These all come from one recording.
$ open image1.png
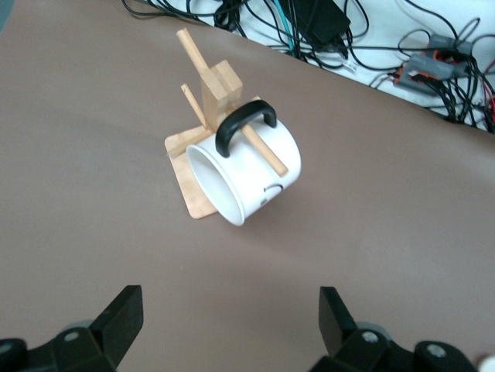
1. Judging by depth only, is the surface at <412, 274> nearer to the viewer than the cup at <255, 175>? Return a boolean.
false
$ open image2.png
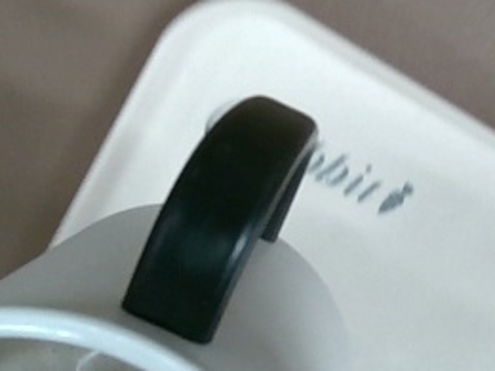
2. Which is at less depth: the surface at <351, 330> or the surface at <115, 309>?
surface at <115, 309>
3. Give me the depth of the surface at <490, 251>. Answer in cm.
31
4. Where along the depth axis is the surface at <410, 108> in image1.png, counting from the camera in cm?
63
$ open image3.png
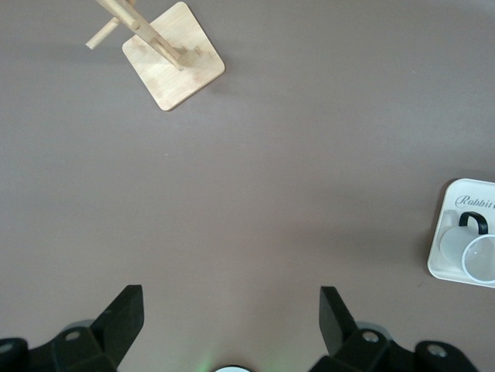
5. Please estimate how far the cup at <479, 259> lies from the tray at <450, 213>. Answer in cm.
11
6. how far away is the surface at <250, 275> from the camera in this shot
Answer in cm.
68
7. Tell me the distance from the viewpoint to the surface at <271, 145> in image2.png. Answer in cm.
12
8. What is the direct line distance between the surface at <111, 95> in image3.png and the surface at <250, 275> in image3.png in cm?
50
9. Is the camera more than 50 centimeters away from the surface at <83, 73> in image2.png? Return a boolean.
false
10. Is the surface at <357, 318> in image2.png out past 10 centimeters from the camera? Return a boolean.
true
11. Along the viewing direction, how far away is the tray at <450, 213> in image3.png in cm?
63
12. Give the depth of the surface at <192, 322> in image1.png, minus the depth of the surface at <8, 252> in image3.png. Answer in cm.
-18
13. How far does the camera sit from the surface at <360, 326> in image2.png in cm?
32
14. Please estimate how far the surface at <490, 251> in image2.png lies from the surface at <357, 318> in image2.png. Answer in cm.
7
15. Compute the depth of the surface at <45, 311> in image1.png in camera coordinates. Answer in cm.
51
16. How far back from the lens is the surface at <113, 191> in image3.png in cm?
67
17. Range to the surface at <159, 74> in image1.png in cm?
58
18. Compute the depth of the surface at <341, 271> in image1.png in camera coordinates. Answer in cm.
57
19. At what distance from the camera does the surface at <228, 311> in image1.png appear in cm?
54
